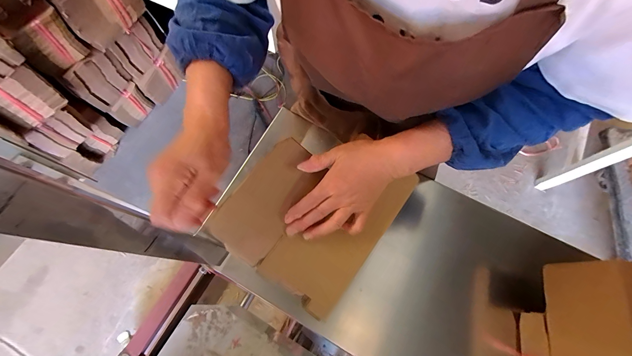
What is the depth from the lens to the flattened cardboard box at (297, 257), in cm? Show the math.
Edge pixels: (416, 176), (312, 314)
Physical size across the line of sight ≈ 24.0 cm
Size in the image = sqrt((416 - 312)^2 + (314 - 176)^2) = 173 px
Focal length ≈ 280 px
Depth = focal length * physical size / size in the image = 280 * 24.0 / 173 = 38.8 cm
